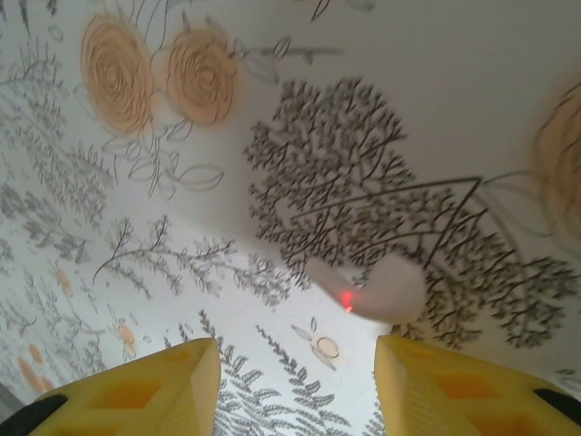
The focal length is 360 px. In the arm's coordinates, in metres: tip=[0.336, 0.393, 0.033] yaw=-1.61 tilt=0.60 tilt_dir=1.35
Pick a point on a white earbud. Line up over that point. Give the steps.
White earbud: pixel (379, 289)
Spot straight below the gripper: (329, 319)
Error right in the image: about 0.016 m
Error up in the image: about 0.018 m
Image right, in the arm's axes = (cos(yaw), sin(yaw)) = (cos(-1.61), sin(-1.61)) = (-0.039, -0.999)
Image up, in the arm's axes = (-sin(yaw), cos(yaw)) = (0.999, -0.039)
Move = error right * image right + error up * image up = 0.016 * (-0.039, -0.999) + 0.018 * (0.999, -0.039) = (0.017, -0.017) m
Goal = tip + move = (0.336, 0.393) + (0.017, -0.017) = (0.353, 0.376) m
Length of the move = sqrt(0.017^2 + (-0.017)^2) = 0.024 m
Lined up to begin with (within 0.02 m)? 0.024 >= 0.02, so no
